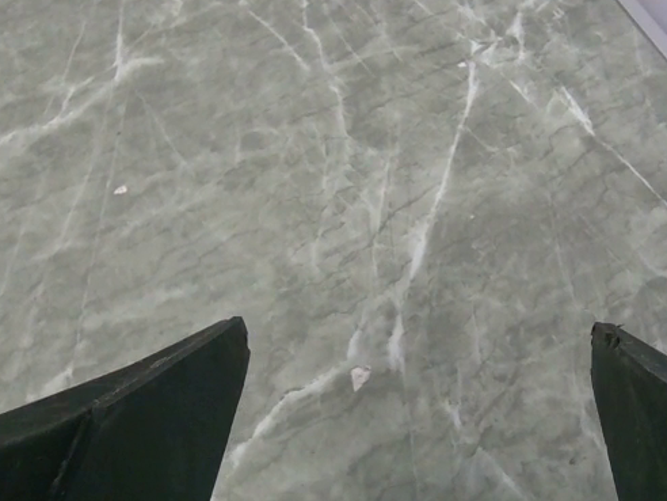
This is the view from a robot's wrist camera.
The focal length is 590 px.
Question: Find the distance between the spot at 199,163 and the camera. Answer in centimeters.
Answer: The camera is 27.5 centimeters from the spot at 199,163.

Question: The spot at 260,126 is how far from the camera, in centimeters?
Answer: Looks like 28.2 centimeters.

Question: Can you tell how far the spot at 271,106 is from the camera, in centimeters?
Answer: Roughly 28.8 centimeters.

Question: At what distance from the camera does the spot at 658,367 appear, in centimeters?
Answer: Close to 10.1 centimeters.

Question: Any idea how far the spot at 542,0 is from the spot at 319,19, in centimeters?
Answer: That's roughly 12.2 centimeters.

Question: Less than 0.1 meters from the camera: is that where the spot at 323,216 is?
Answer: No.

